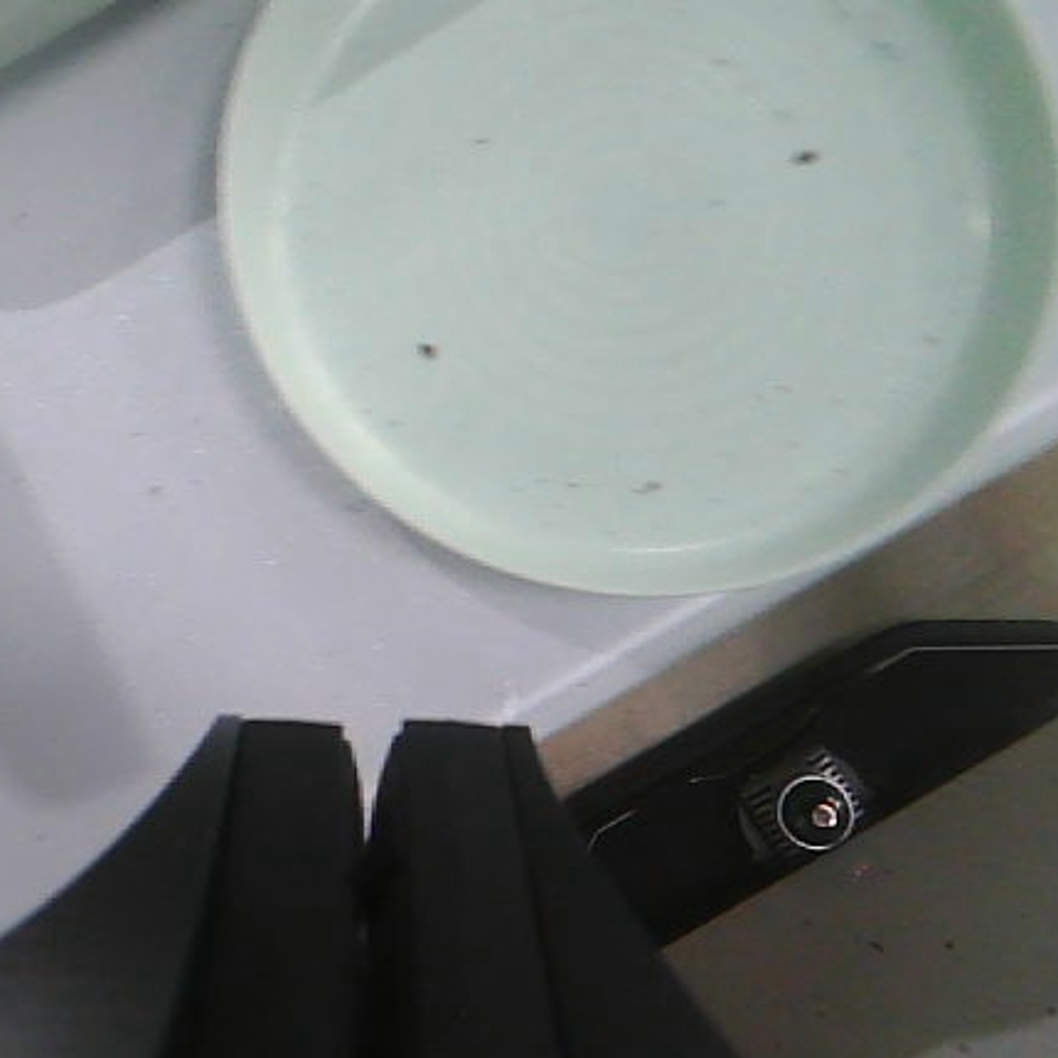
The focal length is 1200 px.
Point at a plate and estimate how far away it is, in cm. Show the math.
Position in the image: (648, 294)
Endpoints: (237, 297), (1049, 297)
Apparent size = 1049 − 237 = 812 px
Physical size ≈ 17.8 cm
Depth = focal length × physical size ÷ apparent size = 1200 × 17.8 ÷ 812 = 26.3 cm
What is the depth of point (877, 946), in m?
0.693
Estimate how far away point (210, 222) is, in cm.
30.4
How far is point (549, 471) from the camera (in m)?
0.283
